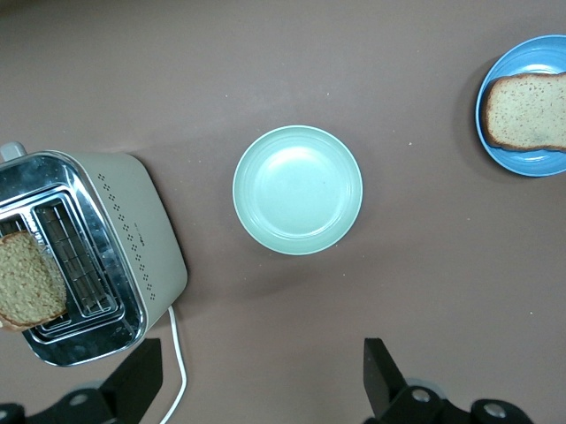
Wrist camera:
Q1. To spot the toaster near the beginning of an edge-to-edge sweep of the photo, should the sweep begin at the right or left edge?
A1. Left

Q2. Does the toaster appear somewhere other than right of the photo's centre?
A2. Yes

